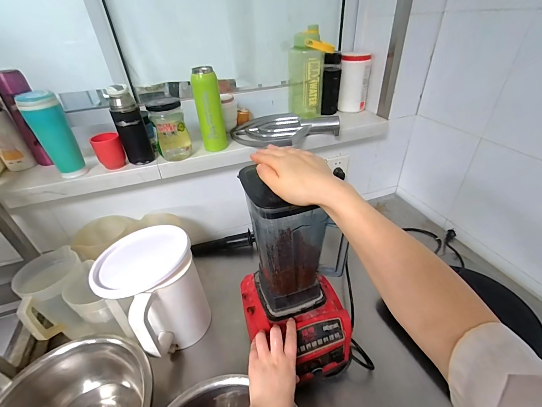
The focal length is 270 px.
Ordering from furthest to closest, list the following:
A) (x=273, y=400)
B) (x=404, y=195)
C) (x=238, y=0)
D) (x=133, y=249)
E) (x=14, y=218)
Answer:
(x=404, y=195) > (x=238, y=0) > (x=14, y=218) > (x=133, y=249) > (x=273, y=400)

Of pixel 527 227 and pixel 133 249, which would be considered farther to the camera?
pixel 527 227

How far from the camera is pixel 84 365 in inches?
21.19

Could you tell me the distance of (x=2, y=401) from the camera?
468 millimetres

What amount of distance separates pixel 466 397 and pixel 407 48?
1051 millimetres

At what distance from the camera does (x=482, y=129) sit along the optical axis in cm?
79.1

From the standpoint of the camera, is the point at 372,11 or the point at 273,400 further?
the point at 372,11

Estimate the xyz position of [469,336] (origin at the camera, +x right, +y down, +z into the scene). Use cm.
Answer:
(17.6, 11.8, 23.8)

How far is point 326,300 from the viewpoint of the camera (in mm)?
556

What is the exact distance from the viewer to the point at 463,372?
23.4 centimetres

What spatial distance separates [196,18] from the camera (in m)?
0.781

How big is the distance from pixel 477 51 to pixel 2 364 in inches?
54.55

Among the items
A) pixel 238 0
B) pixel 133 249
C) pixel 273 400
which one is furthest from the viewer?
pixel 238 0

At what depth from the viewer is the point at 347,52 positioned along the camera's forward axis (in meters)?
0.960

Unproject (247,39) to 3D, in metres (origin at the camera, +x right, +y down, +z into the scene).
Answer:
(-0.075, -0.526, 0.860)

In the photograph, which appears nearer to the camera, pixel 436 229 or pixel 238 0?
pixel 238 0

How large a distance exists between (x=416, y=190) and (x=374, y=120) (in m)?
0.355

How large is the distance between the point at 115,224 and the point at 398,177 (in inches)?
42.66

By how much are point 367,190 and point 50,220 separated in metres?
1.091

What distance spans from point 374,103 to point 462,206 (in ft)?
1.494

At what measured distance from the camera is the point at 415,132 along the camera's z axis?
102.2 cm

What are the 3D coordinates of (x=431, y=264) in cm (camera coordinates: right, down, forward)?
(16.6, 6.3, 27.6)

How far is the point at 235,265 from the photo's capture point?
0.842 metres
